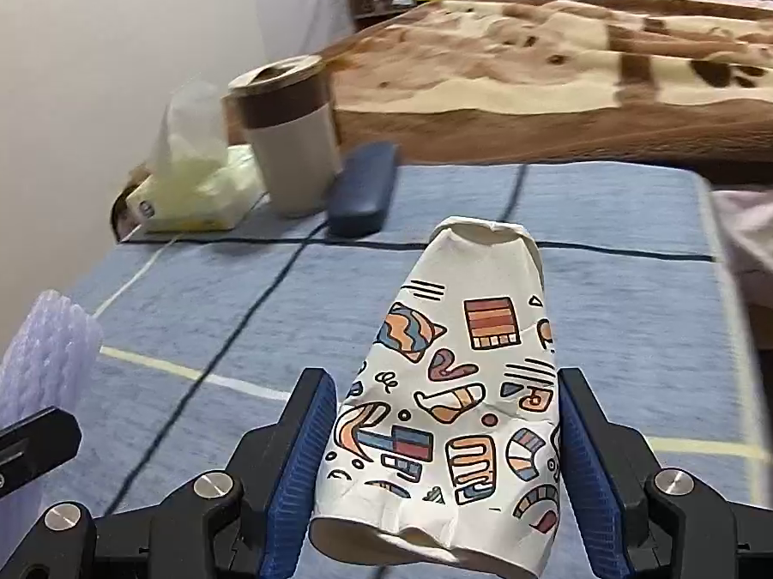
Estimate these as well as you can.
Query: Hey, how wide's the crushed paper cup, in centimetres?
Result: 4.3 centimeters.
